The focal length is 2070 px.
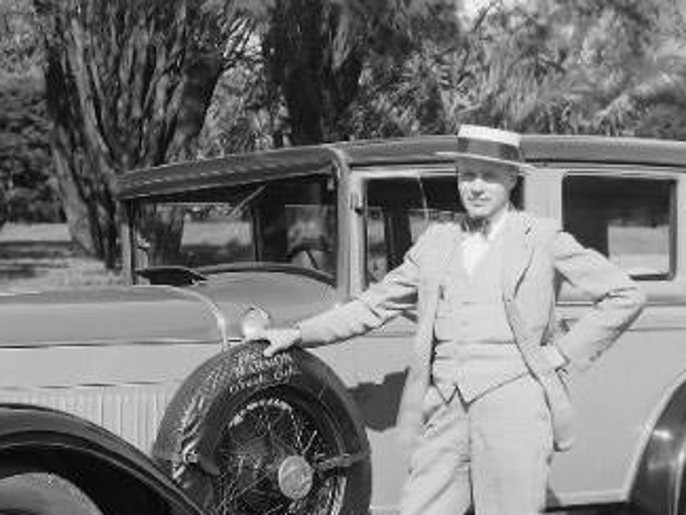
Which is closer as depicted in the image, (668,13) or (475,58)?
(668,13)

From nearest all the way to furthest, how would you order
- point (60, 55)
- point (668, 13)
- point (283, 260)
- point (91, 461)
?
point (91, 461), point (283, 260), point (60, 55), point (668, 13)

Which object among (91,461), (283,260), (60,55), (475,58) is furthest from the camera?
(475,58)

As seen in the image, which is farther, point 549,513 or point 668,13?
point 668,13

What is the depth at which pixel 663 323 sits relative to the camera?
8.05m

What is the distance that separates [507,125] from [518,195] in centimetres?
3404

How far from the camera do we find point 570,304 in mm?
7711

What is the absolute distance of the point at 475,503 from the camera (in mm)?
6697

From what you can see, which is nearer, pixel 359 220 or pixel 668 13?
pixel 359 220

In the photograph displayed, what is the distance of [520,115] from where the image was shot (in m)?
41.3

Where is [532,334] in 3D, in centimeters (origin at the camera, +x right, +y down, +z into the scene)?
(61, 25, 674)

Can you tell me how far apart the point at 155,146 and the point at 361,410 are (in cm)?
1627

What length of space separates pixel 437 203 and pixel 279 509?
1355mm

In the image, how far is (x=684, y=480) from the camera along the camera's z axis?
25.4 ft

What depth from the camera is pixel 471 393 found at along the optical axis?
6.66 m

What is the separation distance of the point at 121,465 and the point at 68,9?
17157 millimetres

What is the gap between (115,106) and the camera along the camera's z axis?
23228 millimetres

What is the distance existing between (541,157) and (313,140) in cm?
1618

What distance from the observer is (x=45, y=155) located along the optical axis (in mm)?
48234

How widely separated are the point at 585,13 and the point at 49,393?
22.5 meters

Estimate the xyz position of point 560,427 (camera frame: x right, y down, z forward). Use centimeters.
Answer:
(70, 55, 673)

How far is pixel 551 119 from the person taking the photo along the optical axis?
147 feet

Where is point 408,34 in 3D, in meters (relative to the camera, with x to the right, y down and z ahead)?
(0.68, -2.34, 21.98)
